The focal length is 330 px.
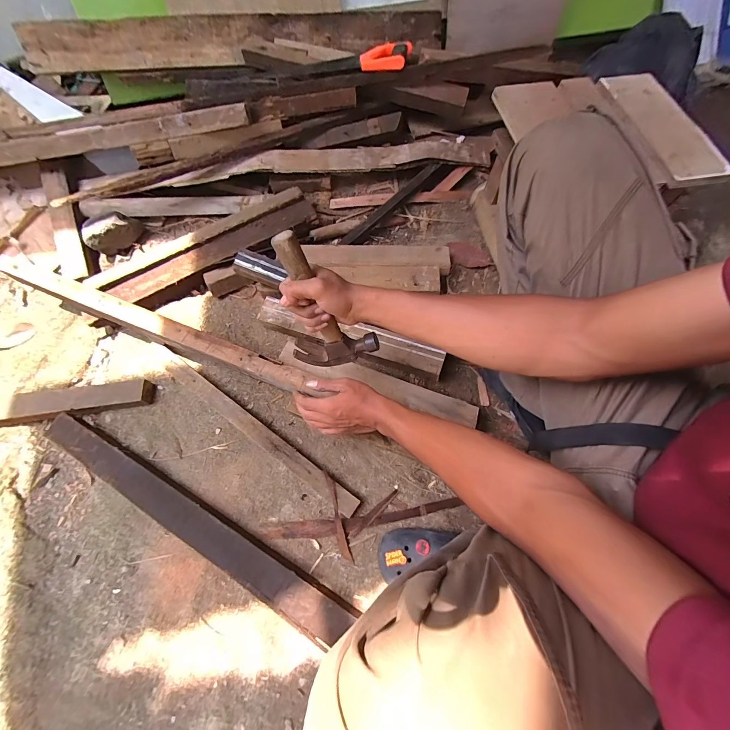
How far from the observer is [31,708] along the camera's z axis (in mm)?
484

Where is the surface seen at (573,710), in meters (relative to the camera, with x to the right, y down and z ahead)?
(0.096, 0.159, 0.150)

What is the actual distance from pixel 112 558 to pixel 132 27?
1.19m

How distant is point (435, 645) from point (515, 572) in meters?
0.11

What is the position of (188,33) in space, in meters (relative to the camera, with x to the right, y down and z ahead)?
(-0.436, -0.819, 0.809)

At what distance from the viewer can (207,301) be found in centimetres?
75.1

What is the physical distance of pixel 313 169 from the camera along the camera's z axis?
81.1cm

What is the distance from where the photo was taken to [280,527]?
0.56 metres

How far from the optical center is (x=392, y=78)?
0.78m

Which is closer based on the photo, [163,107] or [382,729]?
[382,729]

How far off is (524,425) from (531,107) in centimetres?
56.3

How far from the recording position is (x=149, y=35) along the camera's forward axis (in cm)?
81.0

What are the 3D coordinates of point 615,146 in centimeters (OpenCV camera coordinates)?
(24.1, -21.0, 31.5)

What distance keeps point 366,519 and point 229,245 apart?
0.66 meters

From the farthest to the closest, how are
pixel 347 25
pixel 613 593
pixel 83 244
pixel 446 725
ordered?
pixel 347 25 → pixel 83 244 → pixel 613 593 → pixel 446 725

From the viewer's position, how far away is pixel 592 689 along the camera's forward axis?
17.0 centimetres

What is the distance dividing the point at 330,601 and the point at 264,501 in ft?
0.63

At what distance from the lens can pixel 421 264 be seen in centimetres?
73.1

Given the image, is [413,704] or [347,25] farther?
[347,25]

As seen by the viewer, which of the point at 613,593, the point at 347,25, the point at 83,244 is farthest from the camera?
the point at 347,25

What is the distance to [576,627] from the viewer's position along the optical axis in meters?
0.20

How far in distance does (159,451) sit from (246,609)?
31.7 centimetres

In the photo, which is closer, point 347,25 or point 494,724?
point 494,724
